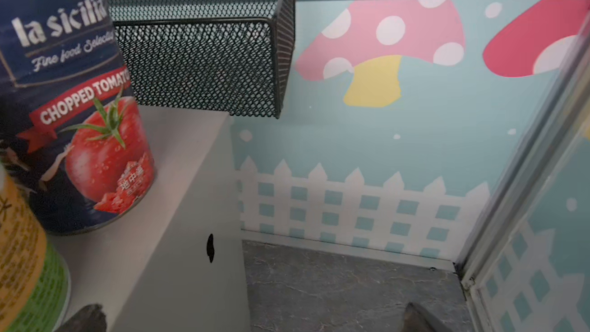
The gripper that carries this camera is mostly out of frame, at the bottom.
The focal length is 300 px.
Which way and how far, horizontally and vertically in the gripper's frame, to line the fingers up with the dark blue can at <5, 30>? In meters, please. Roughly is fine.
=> 0.08m left, 0.08m up
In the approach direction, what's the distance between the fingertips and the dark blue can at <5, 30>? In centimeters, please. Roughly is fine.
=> around 5cm
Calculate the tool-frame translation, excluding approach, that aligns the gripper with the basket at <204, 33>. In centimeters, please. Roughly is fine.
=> 3cm left, 6cm up
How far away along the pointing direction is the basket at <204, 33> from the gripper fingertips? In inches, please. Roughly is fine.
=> around 7in
